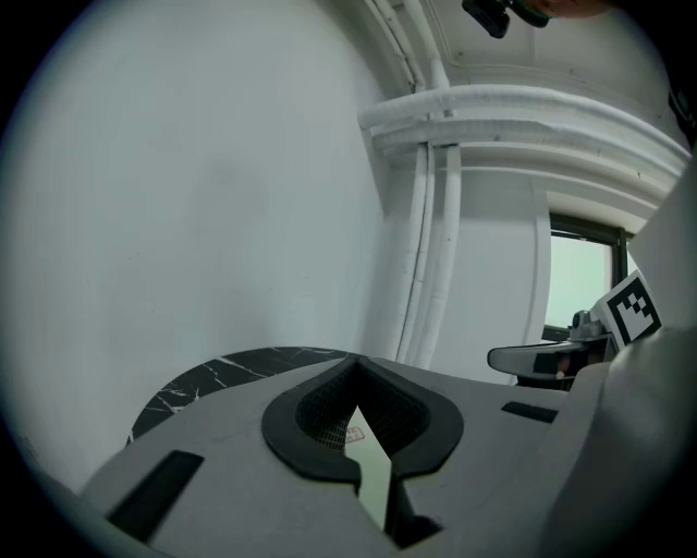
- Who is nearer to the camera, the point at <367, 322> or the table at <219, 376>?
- The table at <219, 376>.
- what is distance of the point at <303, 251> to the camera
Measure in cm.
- 63.8 centimeters.
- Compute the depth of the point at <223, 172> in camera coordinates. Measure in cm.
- 34.3 centimeters.
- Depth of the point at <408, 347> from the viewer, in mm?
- 810 millimeters.
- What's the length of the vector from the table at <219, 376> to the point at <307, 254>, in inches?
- 20.2 inches.
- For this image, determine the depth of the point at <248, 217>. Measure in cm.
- 43.8 centimeters.
